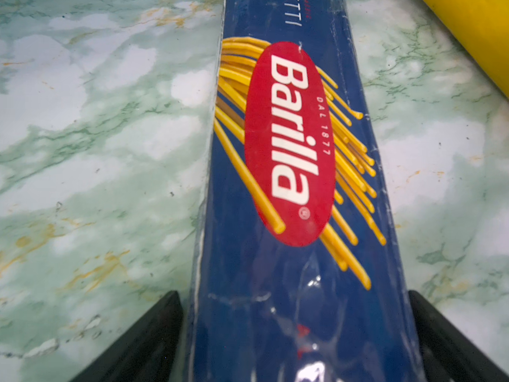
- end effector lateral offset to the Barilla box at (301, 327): 0.3 cm to the right
